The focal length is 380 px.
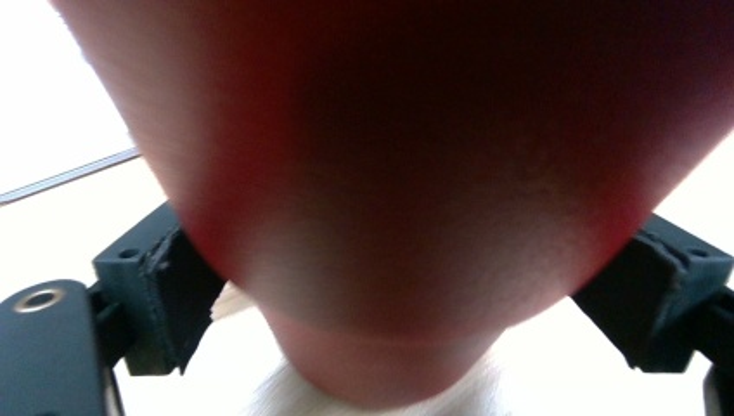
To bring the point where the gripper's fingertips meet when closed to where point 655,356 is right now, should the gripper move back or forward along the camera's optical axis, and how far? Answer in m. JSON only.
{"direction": "back", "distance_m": 0.042}

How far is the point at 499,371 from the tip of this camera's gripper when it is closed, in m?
0.06

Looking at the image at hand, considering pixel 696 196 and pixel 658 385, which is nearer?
pixel 658 385

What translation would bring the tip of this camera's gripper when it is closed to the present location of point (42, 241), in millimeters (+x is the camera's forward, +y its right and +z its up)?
(30, -133, -11)

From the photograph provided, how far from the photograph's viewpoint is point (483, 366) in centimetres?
11.7

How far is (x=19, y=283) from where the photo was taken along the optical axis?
13.0 cm

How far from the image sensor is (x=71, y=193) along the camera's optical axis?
6.21 inches

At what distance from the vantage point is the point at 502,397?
0.11 m

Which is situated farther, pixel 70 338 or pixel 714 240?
pixel 714 240

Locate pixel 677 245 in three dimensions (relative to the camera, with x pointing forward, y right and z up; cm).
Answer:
(6.6, 5.5, -0.7)

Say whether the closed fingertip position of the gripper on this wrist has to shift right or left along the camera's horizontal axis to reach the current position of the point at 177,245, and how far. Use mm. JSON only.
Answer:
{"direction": "left", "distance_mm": 46}

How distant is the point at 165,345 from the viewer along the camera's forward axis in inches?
2.74

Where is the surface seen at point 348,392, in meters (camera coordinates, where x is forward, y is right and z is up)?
(0.087, -0.004, -0.043)

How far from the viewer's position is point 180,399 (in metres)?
0.11

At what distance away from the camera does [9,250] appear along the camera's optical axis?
0.455ft

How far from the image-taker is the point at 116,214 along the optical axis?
0.495ft

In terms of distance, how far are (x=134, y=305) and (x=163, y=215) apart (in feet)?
0.06

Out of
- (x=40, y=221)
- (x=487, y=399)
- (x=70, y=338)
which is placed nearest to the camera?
(x=70, y=338)

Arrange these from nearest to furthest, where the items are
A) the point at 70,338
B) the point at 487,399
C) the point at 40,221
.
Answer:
the point at 70,338
the point at 487,399
the point at 40,221

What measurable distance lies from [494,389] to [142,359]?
0.312 feet

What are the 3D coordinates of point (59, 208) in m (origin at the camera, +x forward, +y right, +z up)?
(0.152, -0.125, 0.000)

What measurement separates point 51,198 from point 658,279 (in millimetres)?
205

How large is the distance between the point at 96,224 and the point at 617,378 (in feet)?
0.63

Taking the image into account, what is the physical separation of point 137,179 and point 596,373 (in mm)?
190

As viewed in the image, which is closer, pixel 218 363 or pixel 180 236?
pixel 180 236

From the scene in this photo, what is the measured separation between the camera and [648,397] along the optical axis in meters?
0.11

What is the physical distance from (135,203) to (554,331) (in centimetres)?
16.7
